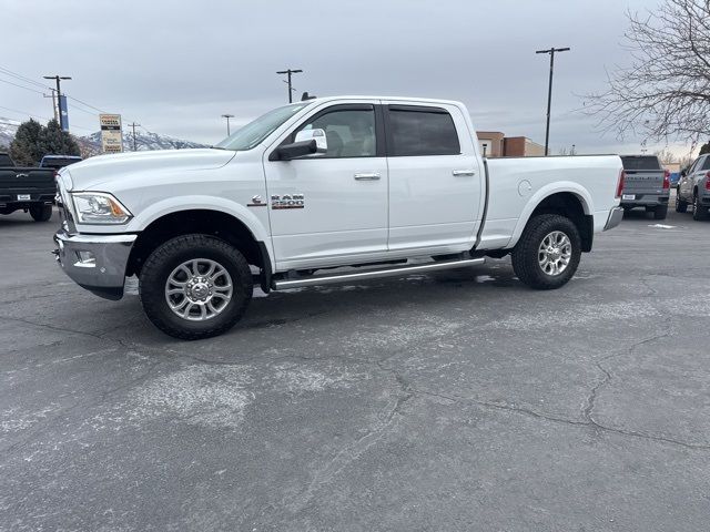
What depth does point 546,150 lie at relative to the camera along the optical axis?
97.4ft

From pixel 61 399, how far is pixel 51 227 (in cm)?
1232

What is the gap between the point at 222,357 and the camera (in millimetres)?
4398

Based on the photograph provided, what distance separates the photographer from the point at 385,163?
209 inches

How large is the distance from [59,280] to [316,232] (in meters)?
4.38

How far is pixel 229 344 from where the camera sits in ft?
15.4

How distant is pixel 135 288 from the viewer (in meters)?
4.84

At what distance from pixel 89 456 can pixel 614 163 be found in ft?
20.9

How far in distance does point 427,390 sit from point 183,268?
2258mm

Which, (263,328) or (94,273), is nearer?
(94,273)

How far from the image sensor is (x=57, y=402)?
362 cm

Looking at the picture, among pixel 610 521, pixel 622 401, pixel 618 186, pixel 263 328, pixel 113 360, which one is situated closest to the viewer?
pixel 610 521

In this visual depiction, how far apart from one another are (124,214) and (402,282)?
376cm

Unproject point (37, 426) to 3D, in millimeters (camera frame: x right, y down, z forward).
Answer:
(-1878, 947, 3299)

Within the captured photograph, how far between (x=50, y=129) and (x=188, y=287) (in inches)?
1606

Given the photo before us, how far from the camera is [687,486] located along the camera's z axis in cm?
265

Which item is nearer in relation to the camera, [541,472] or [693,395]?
[541,472]

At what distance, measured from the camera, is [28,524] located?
2410 millimetres

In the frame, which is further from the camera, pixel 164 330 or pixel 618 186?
pixel 618 186

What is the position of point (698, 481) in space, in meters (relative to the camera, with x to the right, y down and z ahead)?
(1.65, 1.04, 2.69)

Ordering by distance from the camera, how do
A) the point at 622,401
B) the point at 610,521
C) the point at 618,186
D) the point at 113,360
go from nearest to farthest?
the point at 610,521 → the point at 622,401 → the point at 113,360 → the point at 618,186

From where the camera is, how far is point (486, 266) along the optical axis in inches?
324

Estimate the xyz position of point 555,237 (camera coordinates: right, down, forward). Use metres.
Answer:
(2.35, -0.33, 6.55)
